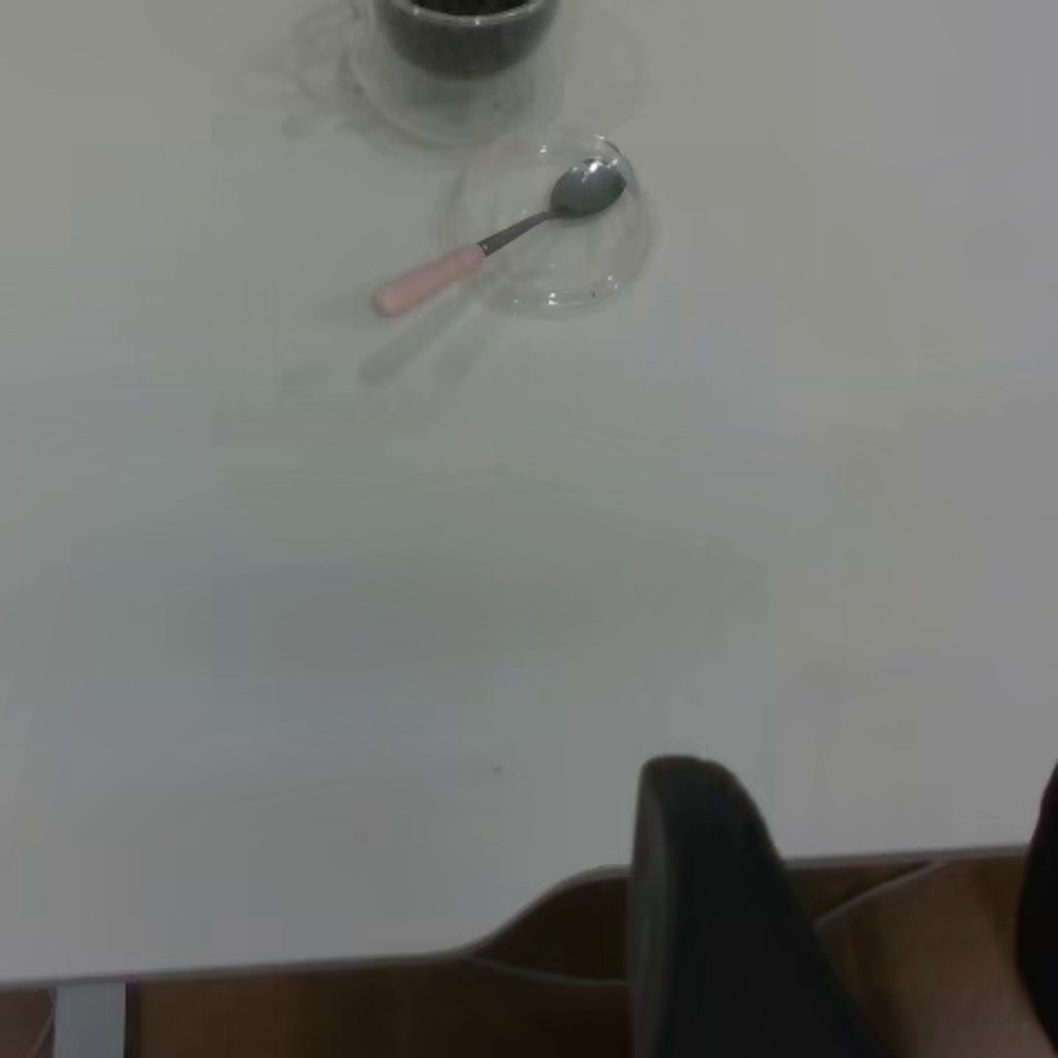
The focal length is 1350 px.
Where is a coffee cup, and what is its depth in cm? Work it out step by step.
Location: (468, 45)
Edges: (391, 39), (538, 39)
Apparent size = 538 - 391 = 147 px
Physical size ≈ 6.0 cm
Distance = focal length × physical size / apparent size = 1350 × 6.0 / 147 = 55.1 cm
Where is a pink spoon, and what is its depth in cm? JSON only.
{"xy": [497, 247], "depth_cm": 56.3}
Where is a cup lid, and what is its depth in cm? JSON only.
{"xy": [585, 270], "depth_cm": 56.0}
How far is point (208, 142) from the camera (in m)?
0.59
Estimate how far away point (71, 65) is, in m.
0.61
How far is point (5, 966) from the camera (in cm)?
44.8
